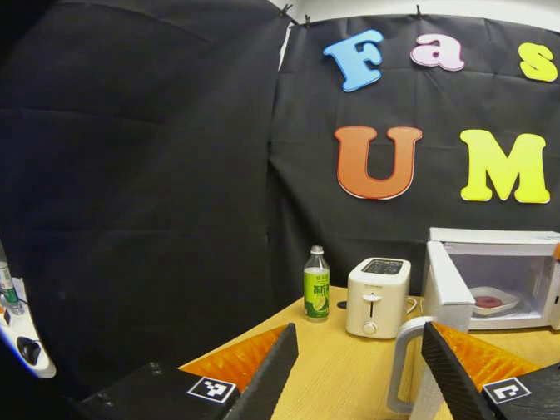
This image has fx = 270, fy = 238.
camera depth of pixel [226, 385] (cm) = 8
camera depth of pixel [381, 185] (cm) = 85
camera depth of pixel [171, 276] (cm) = 74
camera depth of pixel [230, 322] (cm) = 87
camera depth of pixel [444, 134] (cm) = 76
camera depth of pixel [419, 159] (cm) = 79
